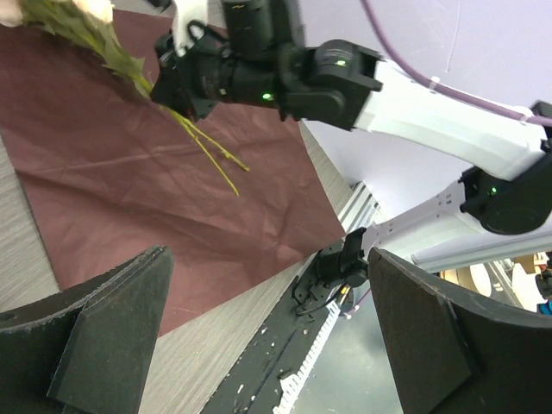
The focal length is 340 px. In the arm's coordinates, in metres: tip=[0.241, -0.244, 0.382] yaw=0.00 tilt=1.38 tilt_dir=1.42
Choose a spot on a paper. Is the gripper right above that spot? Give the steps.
Paper: pixel (117, 181)
Spot straight below the gripper: (89, 327)
Error right in the image ≈ -0.006 m (measured in the arm's xy plane; from this camera angle, the point appears right of the landing spot)
Error up in the image ≈ 0.200 m
Image right, in the arm's axes = (cos(yaw), sin(yaw)) = (cos(0.00), sin(0.00)) = (1.000, 0.000)
Image up, in the arm's axes = (-sin(yaw), cos(yaw)) = (0.000, 1.000)
Move = error right × image right + error up × image up = -0.006 × (1.000, 0.000) + 0.200 × (0.000, 1.000) = (-0.006, 0.200) m
Target = tip + move = (0.241, -0.244) + (-0.006, 0.200) = (0.235, -0.044) m
Distance to move = √((-0.006)² + 0.200²) = 0.200 m
Lined up (within 0.02 m)? 0.200 ≥ 0.02, so no
